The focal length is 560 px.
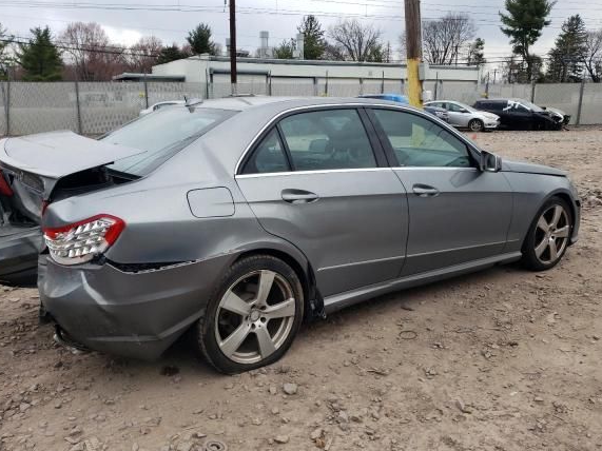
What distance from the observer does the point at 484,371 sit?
10.7 ft

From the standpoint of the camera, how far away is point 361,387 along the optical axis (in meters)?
3.08

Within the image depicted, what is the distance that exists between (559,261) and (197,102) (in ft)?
11.5

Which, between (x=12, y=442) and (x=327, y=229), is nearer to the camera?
(x=12, y=442)

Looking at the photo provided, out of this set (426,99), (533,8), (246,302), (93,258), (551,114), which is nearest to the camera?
(93,258)

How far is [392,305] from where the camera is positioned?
4.17 m

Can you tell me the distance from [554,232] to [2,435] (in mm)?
4348

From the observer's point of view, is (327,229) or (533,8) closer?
(327,229)

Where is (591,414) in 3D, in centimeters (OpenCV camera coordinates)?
(145, 95, 286)

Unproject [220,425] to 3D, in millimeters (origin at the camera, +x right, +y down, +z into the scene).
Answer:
(-387, 963, 2725)

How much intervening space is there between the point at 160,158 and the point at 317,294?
4.00 feet

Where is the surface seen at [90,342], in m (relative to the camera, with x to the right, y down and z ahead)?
(-1.02, 0.57, 2.71)

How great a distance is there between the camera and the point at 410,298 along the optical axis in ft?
14.0

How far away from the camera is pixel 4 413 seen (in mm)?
2826

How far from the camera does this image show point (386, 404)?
115 inches

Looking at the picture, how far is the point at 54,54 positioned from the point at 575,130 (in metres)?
42.6

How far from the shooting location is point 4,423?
9.03ft

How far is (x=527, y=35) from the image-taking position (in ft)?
190

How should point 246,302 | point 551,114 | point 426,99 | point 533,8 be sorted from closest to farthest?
point 246,302, point 426,99, point 551,114, point 533,8

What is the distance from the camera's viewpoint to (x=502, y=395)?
3.01 metres

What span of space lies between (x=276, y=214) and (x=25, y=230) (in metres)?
1.43

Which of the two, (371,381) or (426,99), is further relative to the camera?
(426,99)

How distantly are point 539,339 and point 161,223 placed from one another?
8.26 feet
